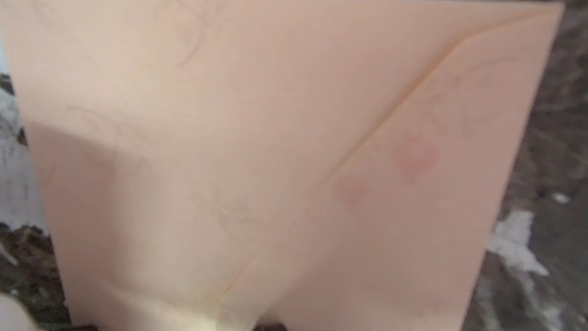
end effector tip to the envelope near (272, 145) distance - 5.0 cm
